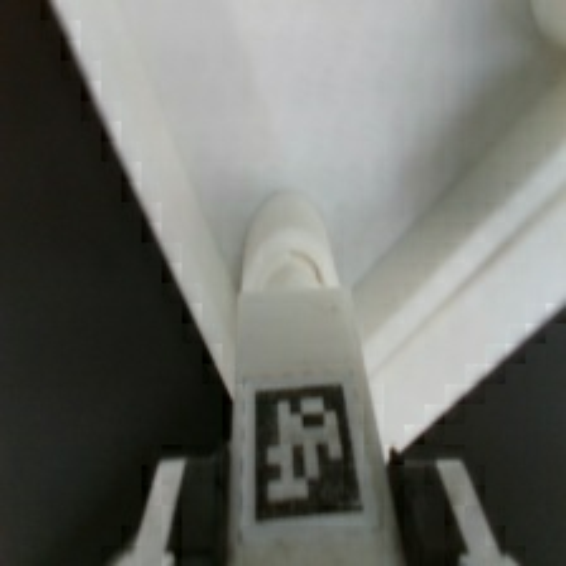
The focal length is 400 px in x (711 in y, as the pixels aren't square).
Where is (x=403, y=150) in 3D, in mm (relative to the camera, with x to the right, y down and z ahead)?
(43, -27, 147)

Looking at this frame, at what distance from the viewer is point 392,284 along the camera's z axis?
0.465 ft

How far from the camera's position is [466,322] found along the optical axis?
0.13 metres

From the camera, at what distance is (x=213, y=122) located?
5.58 inches

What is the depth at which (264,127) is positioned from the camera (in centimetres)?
14.3

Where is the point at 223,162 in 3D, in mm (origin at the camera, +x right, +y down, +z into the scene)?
(-23, -24, 145)

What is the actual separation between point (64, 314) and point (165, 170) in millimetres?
62

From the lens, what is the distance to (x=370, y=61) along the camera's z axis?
0.14 metres

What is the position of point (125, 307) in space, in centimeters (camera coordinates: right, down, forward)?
(-6.3, 0.6, 15.6)

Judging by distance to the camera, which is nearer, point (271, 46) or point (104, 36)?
point (104, 36)

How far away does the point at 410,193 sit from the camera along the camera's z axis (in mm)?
151

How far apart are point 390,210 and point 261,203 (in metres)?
0.05

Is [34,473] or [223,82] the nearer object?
[223,82]

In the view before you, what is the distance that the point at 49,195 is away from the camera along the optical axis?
14.5 cm

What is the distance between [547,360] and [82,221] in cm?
19.0

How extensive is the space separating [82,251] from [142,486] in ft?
0.21

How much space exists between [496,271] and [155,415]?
133 mm

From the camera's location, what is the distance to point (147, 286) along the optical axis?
15.4 centimetres

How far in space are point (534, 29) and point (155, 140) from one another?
13.2 centimetres

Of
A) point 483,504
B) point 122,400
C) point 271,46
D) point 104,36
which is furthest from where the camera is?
point 483,504

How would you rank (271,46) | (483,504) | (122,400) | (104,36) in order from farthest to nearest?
(483,504), (122,400), (271,46), (104,36)

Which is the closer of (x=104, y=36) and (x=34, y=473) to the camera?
(x=104, y=36)

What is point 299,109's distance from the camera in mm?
143
